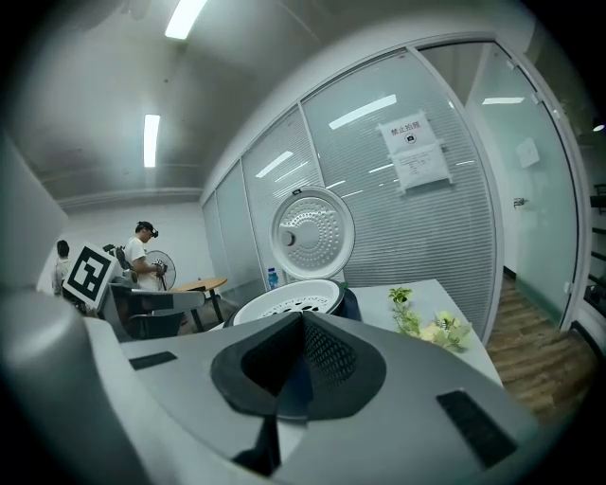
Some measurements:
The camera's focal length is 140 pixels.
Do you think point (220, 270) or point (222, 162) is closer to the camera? Point (222, 162) is closer.
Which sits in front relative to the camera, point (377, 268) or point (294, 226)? Point (294, 226) is closer.
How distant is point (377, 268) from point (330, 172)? That's roughly 0.8 m.
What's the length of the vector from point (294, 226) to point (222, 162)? The distance is about 2.7 m.
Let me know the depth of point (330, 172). It's roughly 1.1 m from the lens.
